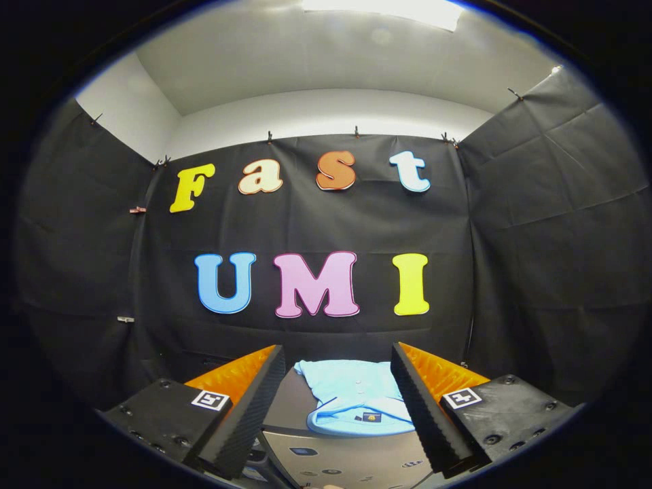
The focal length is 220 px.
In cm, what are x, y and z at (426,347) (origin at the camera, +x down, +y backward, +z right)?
(50.0, -78.0, 42.0)

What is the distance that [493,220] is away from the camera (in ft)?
2.608

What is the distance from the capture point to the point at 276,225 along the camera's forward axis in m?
0.974

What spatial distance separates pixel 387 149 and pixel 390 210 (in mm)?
436

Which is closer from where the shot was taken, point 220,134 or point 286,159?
point 286,159

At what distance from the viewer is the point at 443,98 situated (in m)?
1.666

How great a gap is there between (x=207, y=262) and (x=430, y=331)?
1054 mm

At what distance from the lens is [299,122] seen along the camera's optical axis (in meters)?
1.444

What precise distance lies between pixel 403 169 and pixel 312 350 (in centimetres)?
106.1

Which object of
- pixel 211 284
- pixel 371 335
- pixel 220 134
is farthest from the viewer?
pixel 220 134

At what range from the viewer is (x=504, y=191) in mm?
729

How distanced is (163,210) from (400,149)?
139.9 centimetres

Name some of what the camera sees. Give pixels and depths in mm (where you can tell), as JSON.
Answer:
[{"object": "light blue shirt", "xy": [353, 397], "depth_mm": 334}, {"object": "washing machine", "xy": [341, 458]}, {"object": "black cloth wall", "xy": [307, 224], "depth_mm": 966}, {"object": "small square black-and-white marker", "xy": [210, 400]}]

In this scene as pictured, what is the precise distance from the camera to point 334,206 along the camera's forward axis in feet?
3.229

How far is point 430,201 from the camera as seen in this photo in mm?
972

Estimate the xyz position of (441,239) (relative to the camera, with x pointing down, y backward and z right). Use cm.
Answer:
(-3.1, -91.3, 51.9)

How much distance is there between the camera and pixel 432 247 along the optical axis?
903mm
